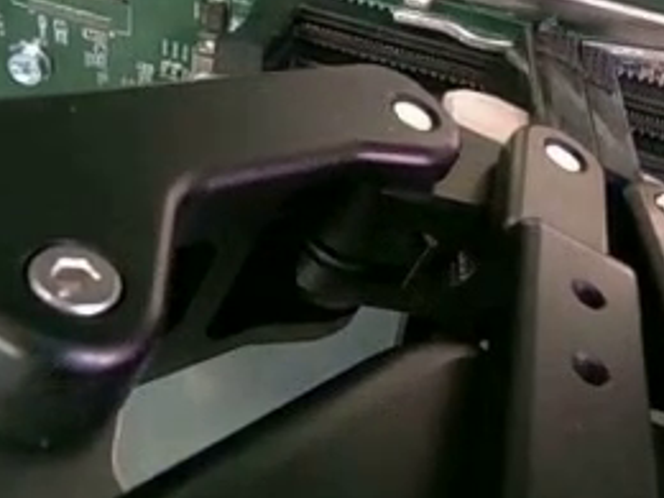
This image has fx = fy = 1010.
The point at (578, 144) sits 0.12 m from the camera.
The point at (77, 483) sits 0.07 m from the camera.
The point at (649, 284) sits 0.11 m from the camera.
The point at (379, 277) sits 0.11 m from the camera.
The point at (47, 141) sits 0.09 m from the camera.
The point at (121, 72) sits 0.18 m from the camera.
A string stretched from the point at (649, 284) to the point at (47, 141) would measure 0.06 m.
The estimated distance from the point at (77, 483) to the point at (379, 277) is 0.05 m.
